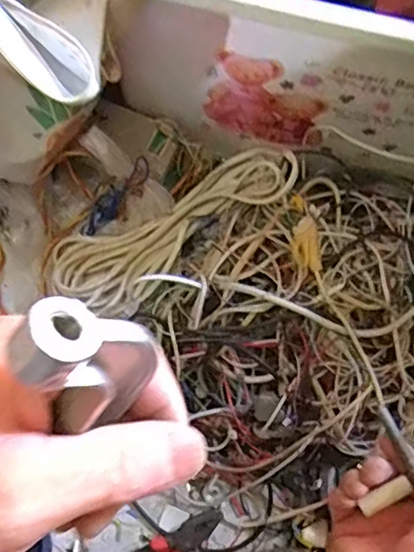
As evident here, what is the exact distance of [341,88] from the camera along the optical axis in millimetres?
616

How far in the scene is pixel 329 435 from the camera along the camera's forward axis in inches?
25.77

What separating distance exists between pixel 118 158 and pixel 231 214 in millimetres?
144

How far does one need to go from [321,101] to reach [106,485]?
0.537 meters

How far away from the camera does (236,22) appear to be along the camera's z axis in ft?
1.829

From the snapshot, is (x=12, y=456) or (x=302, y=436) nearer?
(x=12, y=456)

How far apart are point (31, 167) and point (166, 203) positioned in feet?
0.535

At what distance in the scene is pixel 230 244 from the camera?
0.687 metres

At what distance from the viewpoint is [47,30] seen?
0.492 m

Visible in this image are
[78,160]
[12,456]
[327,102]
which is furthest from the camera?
[78,160]

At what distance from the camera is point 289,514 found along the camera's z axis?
65.8cm

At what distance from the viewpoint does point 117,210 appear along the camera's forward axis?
2.432 ft

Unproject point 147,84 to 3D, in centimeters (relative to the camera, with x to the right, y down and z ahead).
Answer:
(-6.9, -22.0, 69.6)

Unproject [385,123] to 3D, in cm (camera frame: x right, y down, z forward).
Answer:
(18.9, -16.1, 65.7)

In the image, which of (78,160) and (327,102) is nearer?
(327,102)

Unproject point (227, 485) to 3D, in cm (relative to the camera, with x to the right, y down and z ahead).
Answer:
(2.4, 24.0, 66.2)

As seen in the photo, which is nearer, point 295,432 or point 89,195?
point 295,432

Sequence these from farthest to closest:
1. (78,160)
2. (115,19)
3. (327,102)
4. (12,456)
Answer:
(78,160) → (327,102) → (115,19) → (12,456)

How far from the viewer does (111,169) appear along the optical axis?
2.215ft

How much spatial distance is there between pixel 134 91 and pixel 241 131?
132mm

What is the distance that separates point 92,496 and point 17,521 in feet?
0.073

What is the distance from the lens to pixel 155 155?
70.7 cm

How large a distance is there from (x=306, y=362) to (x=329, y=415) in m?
0.067
